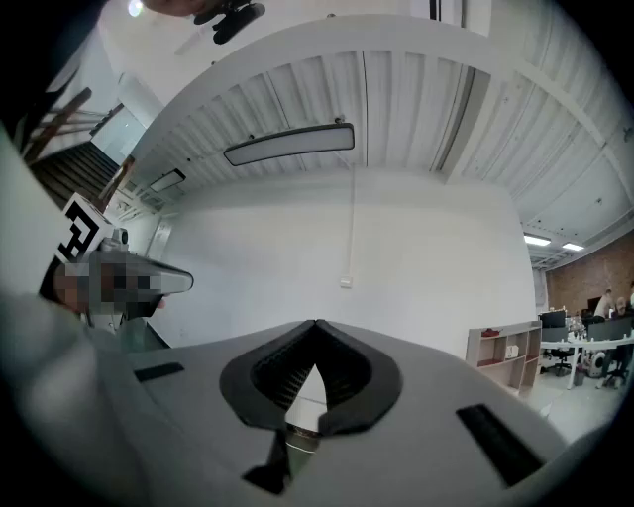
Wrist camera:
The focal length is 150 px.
closer to viewer pixel <431, 318> vs pixel <353, 206>: Pixel <431, 318>.
sensor-to-pixel <229, 274> distance: 5 ft.
pixel <281, 180> depth: 6 ft.
pixel <409, 280> depth value: 3 ft.
real distance pixel <267, 287> to pixel <281, 180>: 4 ft.
pixel <267, 287> depth: 4 ft.
depth reading for pixel <439, 243>: 3 ft.
